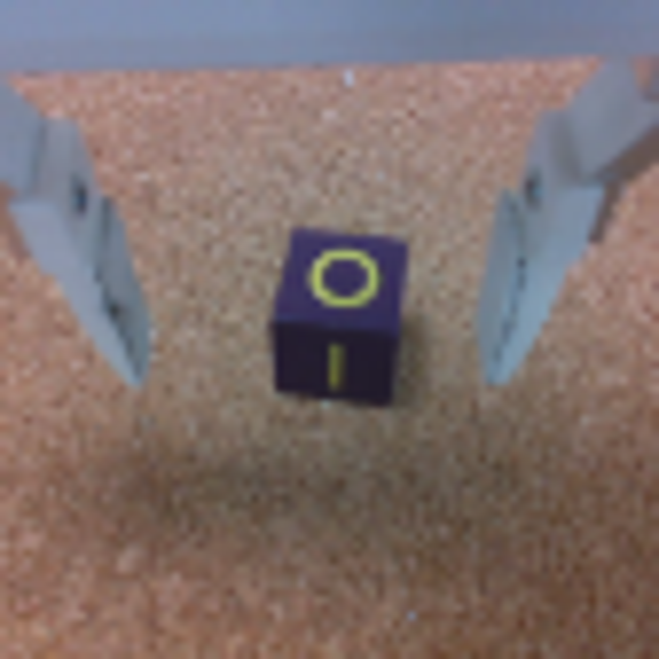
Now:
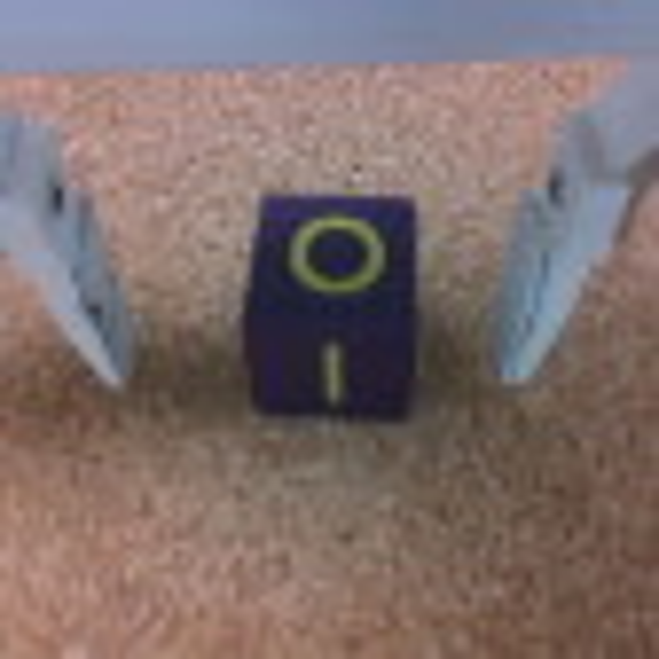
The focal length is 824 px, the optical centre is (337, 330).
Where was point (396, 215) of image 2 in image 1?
[391, 252]
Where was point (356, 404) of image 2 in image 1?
[352, 390]
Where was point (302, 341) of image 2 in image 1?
[313, 340]
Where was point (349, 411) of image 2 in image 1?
[346, 396]
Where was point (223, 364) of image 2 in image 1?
[253, 353]
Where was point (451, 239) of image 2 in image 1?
[439, 266]
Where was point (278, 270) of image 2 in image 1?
[300, 286]
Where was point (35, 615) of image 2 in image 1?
[107, 525]
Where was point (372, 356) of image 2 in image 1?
[365, 355]
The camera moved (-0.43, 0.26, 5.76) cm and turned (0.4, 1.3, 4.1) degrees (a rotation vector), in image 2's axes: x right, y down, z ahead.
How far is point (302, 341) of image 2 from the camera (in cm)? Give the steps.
Same point in image 1: (313, 340)
Lens distortion: small
Without the rotation = (313, 340) rotated by (-0.4, -1.3, -4.1) degrees = (295, 348)
Disparity in x = 295 - 302 = -7 px, too small to triangulate
Depth ≈ 16.3 cm
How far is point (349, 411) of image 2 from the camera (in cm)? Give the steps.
Same point in image 1: (346, 396)
Lens distortion: small
Without the rotation = (346, 396) rotated by (-0.4, -1.3, -4.1) degrees = (332, 402)
Disparity in x = 332 - 349 = -17 px
Pixels from centre = 332 - 337 = -5 px
Depth = (focal length * move right - pixels from centre * move ahead) / disparity = (824 * (-0.43) - (-5) * 5.76) / (-17) = (-354.32 - (-28.8)) / (-17) = -325.52 / (-17) = 19.1 cm
